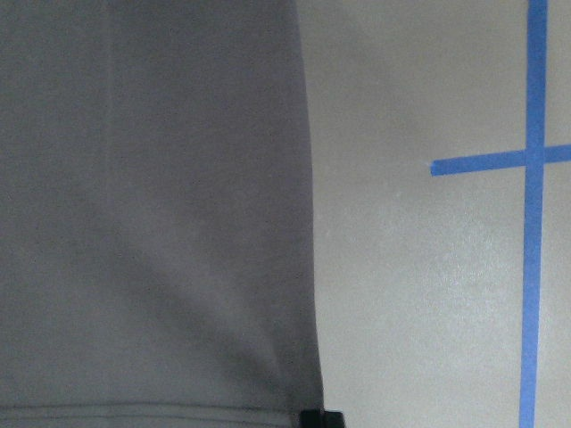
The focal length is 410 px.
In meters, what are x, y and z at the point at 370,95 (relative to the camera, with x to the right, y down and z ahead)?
(0.050, -0.070, 0.247)

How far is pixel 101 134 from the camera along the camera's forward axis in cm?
24.4

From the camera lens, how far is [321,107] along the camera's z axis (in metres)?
0.253

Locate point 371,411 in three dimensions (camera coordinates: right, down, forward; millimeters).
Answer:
(65, 151, 313)

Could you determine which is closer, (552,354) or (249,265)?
(249,265)

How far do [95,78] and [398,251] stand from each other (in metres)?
0.216

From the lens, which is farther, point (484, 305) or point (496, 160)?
point (484, 305)

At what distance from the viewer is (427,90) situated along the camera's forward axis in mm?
241

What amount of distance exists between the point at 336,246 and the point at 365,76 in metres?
0.109

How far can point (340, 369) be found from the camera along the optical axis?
307 mm

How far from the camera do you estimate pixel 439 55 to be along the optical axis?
9.23 inches

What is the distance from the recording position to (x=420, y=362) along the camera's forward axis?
294 millimetres

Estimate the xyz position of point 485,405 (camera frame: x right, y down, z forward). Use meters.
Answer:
(0.142, 0.138, 0.294)

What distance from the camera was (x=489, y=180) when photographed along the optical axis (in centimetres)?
24.9

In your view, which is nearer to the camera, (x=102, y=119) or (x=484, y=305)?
(x=102, y=119)

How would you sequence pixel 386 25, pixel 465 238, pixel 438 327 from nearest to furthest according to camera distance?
pixel 386 25 → pixel 465 238 → pixel 438 327

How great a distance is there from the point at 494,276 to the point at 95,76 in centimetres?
27.6

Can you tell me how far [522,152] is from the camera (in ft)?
0.791

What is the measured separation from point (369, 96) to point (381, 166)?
0.141 feet

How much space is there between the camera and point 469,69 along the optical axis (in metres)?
0.234

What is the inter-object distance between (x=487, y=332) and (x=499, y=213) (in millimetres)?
84

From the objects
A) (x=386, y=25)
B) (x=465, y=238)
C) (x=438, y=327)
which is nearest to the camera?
(x=386, y=25)

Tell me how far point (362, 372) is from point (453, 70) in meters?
0.214
